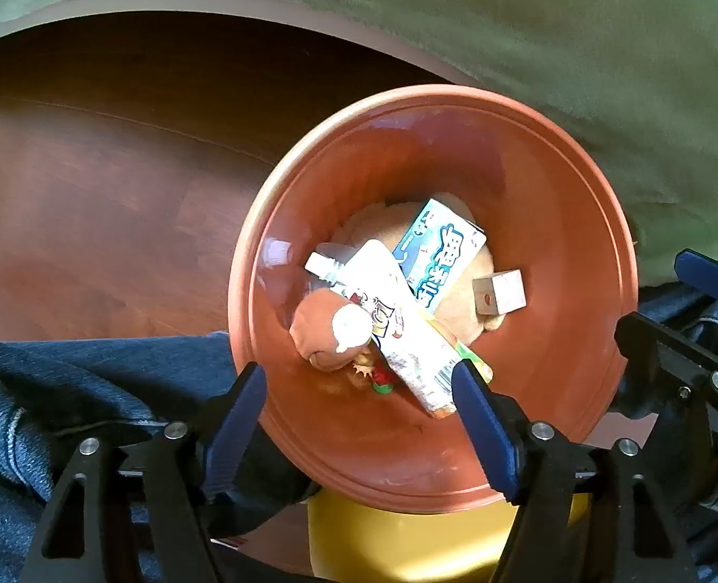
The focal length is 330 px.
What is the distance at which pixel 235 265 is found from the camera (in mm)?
130

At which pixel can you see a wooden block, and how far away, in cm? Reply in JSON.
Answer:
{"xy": [499, 292], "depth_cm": 25.2}

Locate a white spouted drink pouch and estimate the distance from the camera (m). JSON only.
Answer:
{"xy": [395, 334], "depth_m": 0.224}

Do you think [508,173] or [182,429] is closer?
[182,429]

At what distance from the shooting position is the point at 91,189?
34.8 centimetres

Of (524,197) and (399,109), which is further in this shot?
(524,197)

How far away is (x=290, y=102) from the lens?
364 millimetres

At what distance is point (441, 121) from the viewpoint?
159 millimetres

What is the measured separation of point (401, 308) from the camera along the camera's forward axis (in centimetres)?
22.6

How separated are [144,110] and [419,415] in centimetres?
52.0

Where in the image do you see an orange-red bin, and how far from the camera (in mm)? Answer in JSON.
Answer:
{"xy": [559, 418], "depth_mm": 184}

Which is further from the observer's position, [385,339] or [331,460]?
[385,339]

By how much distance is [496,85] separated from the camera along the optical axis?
0.161m

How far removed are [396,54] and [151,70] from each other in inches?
16.85

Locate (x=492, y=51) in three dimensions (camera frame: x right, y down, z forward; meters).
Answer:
(0.074, -0.132, 0.132)

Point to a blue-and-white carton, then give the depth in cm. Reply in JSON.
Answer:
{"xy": [437, 255], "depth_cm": 23.5}

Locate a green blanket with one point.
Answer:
(516, 23)

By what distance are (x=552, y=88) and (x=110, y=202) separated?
20.32 inches

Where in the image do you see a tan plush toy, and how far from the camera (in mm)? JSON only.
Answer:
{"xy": [463, 313], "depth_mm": 279}

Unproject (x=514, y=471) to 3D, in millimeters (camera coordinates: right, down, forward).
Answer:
(39, 46, 67)

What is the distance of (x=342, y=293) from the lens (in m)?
0.229

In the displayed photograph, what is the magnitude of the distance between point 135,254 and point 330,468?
15.09 inches

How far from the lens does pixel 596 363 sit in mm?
176
